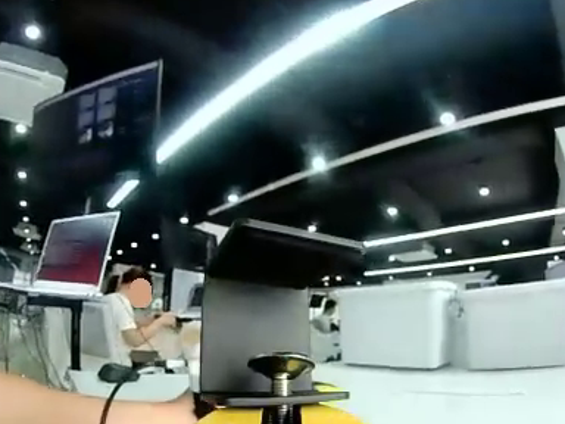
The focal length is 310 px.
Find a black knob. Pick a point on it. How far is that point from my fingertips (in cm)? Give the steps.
Where the fingertips would meet: at (313, 377), depth ~ 12.8 cm
Black knob: at (293, 365), depth ~ 10.1 cm
Ahead = object depth - fingertip depth = 10.1 - 12.8 = -2.7 cm
Right of the fingertips ~ -0.9 cm
Down from the fingertips ~ -1.6 cm
Total distance = sqrt(ahead**2 + right**2 + down**2) = sqrt((-2.7)**2 + (-0.9)**2 + (-1.6)**2) = 3.3 cm
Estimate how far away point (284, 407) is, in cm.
9.7
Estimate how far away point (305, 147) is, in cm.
363.7
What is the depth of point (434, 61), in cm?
211.2
